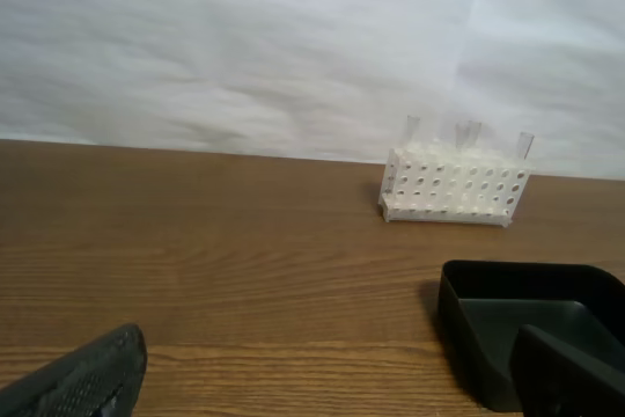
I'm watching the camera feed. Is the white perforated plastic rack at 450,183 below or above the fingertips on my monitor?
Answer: above
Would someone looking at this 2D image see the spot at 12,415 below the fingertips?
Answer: yes
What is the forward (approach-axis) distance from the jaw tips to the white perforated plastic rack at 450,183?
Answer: approximately 365 mm
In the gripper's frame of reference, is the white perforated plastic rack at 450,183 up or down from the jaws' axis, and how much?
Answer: down 103 mm
